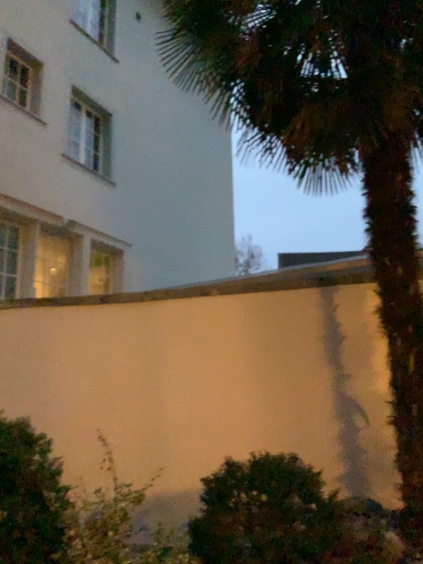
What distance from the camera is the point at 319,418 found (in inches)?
151

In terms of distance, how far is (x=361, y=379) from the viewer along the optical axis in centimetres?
385

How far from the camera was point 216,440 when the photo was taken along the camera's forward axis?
13.1ft

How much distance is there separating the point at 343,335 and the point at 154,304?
175cm

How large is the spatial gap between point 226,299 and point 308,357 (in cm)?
88

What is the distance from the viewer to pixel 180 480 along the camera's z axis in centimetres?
393

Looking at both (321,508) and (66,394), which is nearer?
(321,508)

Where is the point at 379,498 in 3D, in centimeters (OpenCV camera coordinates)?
(126, 166, 353)

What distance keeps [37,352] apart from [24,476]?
2793 mm

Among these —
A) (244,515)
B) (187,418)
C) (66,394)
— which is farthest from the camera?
(66,394)

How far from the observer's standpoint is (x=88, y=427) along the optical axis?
4309 mm

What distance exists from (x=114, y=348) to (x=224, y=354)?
1.09 metres

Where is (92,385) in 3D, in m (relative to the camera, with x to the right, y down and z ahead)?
(-1.11, 1.03, 4.45)

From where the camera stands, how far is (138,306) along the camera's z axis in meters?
4.52

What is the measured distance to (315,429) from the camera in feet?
12.5

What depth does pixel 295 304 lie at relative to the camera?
4.13 meters

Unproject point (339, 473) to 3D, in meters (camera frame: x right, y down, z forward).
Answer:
(1.00, 1.53, 3.66)

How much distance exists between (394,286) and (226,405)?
1756mm

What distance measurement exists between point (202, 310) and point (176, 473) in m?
1.41

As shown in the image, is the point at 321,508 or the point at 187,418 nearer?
the point at 321,508

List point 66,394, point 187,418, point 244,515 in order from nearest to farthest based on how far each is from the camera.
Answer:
point 244,515 → point 187,418 → point 66,394

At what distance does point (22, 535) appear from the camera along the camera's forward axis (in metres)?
1.94
